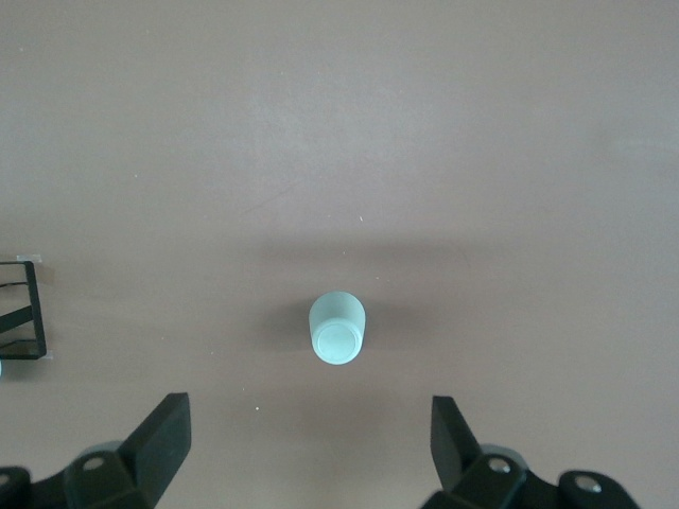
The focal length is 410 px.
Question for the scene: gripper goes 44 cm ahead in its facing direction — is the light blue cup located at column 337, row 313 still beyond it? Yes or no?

no

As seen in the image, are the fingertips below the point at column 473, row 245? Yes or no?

yes

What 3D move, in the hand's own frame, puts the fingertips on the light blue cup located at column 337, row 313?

0.9 cm right, 4.2 cm down, 30.6 cm forward

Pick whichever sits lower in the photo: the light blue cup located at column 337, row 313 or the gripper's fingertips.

the gripper's fingertips

